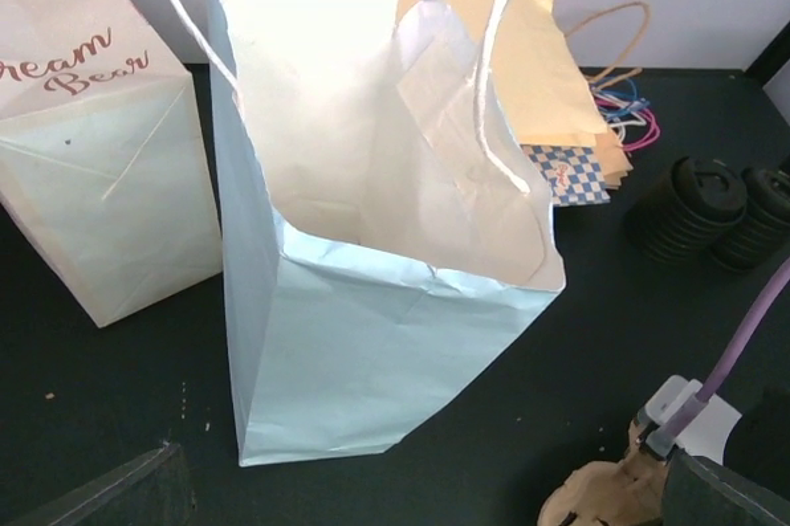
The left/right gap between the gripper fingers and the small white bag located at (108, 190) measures 198 millimeters to the left.
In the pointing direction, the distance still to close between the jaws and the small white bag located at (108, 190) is 237 millimeters.
